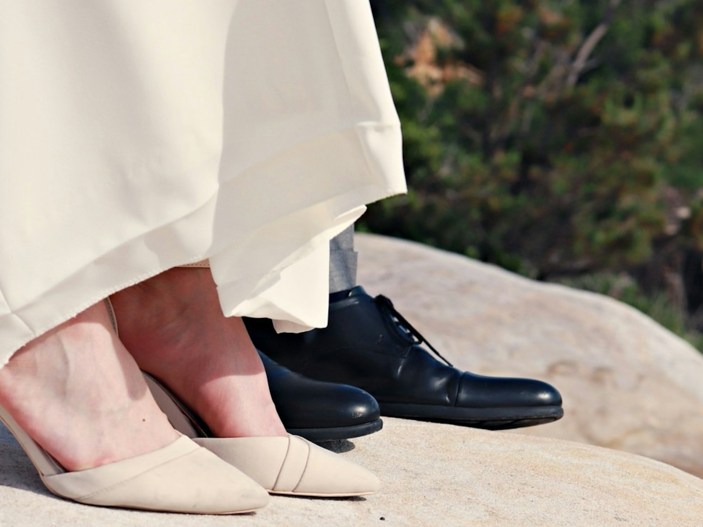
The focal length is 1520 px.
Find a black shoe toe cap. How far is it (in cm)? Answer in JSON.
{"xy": [505, 392], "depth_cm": 119.1}
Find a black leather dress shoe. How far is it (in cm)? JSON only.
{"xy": [405, 368], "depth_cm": 120.2}
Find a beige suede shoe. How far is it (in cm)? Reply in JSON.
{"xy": [120, 478], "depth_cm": 90.2}
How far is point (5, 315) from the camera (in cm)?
88.4
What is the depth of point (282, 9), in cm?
91.4
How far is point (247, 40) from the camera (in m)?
0.918
